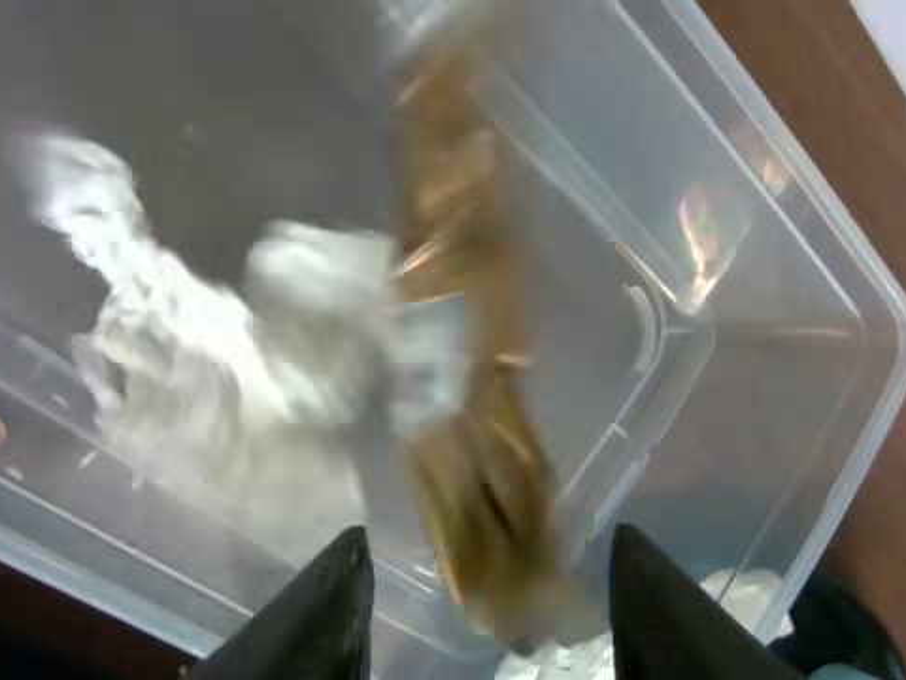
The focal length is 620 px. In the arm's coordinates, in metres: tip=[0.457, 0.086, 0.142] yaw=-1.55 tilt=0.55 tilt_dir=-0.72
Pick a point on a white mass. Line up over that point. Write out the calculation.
White mass: at (176, 350)
Where the gripper would land: (347, 409)
Gap right in the image: about -0.057 m
Gap up in the image: about 0.022 m
Image right, in the arm's axes = (cos(yaw), sin(yaw)) = (cos(-1.55), sin(-1.55)) = (0.021, -1.000)
Image up, in the arm's axes = (-sin(yaw), cos(yaw)) = (1.000, 0.021)
Move = gap right * image right + gap up * image up = -0.057 * (0.021, -1.000) + 0.022 * (1.000, 0.021) = (0.021, 0.057) m
New position = tip + move = (0.457, 0.086) + (0.021, 0.057) = (0.478, 0.143) m
Distance to move = sqrt(0.021^2 + 0.057^2) = 0.061 m
Lined up before moving (within 0.02 m)? 0.061 >= 0.02, so no
